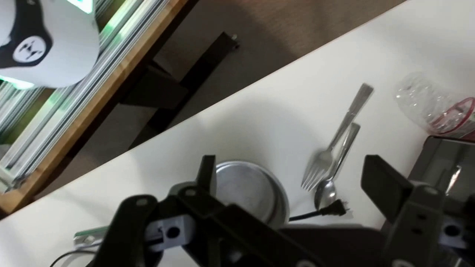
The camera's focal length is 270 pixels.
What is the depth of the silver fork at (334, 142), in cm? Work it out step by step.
Real size ≈ 20.7 cm
Edges: (305, 189), (371, 86)
Apparent size = √((371 − 305)² + (189 − 86)²) = 122 px
Distance from the camera = focal length × real size ÷ apparent size = 270 × 20.7 ÷ 122 = 45.8 cm
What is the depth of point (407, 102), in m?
0.46
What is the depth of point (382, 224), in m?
0.48
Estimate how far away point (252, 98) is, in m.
0.47
